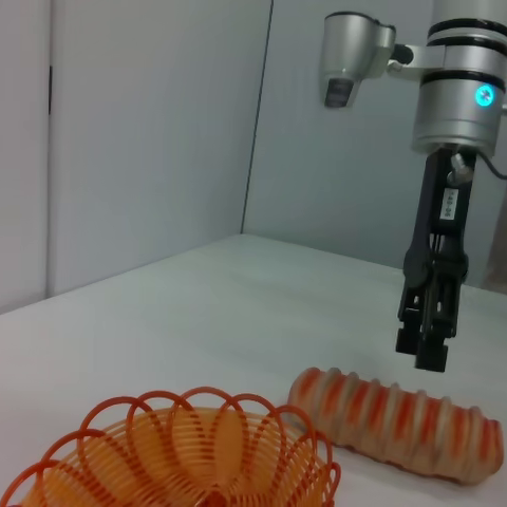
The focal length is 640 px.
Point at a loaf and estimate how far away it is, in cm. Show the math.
Position in the image: (419, 433)
Edges: (288, 398), (503, 454)
Size in pixels = sqrt((503 - 288)**2 + (454 - 398)**2) = 222 px
Actual size ~ 13.2 cm
Distance from the camera = focal length * actual size / size in pixels = 640 * 13.2 / 222 = 38.1 cm
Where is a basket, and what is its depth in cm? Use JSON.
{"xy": [180, 454], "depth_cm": 33.7}
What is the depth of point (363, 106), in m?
0.83
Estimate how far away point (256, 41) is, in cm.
83.8
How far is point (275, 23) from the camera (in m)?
0.85
